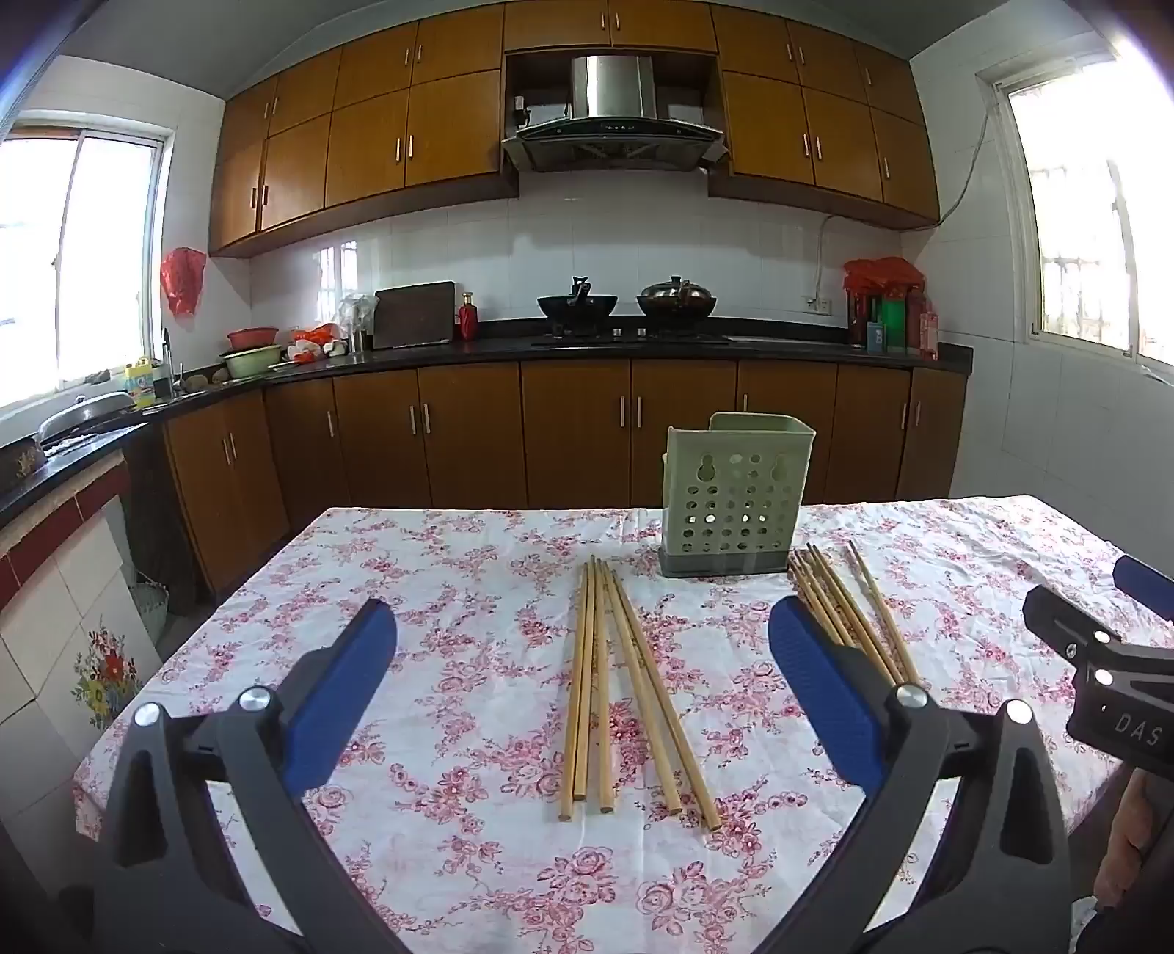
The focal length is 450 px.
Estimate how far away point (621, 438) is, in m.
1.572
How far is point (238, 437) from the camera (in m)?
1.392
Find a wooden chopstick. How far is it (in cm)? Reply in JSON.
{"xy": [690, 766], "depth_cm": 21.0}
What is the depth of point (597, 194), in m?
1.772
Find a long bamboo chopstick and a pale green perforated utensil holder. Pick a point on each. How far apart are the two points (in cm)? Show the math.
Long bamboo chopstick: pixel (580, 607), depth ~ 36.5 cm
Pale green perforated utensil holder: pixel (735, 478), depth ~ 37.4 cm
Offset across the image ~ 17.1 cm
Depth offset = 37.4 - 36.5 = 0.9 cm
Distance = sqrt(offset across the image**2 + depth offset**2) = sqrt(17.1**2 + 0.9**2) = 17.1 cm
